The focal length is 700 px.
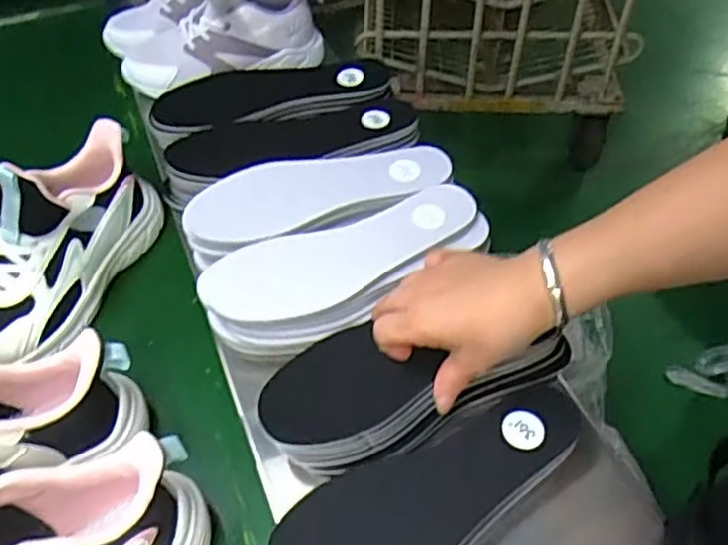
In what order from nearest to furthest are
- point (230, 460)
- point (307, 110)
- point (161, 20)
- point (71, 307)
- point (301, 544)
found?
point (301, 544) → point (230, 460) → point (71, 307) → point (307, 110) → point (161, 20)

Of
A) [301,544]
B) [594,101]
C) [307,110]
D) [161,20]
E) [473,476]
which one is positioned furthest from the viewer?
[594,101]

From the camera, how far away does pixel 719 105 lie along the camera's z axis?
2.338 meters

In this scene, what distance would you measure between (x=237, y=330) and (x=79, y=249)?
0.168 meters

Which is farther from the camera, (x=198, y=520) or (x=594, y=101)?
(x=594, y=101)

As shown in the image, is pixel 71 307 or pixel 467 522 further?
pixel 71 307

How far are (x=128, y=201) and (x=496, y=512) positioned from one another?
40.8 centimetres

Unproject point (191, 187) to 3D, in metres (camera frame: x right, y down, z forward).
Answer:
(-0.159, -0.078, 0.641)

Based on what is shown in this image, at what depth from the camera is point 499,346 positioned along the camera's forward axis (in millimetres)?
427

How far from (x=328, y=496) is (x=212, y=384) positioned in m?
0.163

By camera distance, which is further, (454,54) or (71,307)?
(454,54)

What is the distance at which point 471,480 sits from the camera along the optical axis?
46.0 centimetres

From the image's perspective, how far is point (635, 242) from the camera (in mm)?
393

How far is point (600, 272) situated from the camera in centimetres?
40.1

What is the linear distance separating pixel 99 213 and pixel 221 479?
0.250 m

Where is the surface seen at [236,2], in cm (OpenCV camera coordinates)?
(-13.5, -28.7, 74.0)

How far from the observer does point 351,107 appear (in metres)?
0.719

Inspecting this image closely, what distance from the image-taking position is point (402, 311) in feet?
1.511

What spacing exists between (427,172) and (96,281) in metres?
0.303

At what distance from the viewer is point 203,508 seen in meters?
0.472

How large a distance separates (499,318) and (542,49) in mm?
1559

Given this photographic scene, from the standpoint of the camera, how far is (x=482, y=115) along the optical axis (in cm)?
187.9

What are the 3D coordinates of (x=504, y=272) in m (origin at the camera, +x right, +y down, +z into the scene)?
(0.086, 0.000, 0.438)
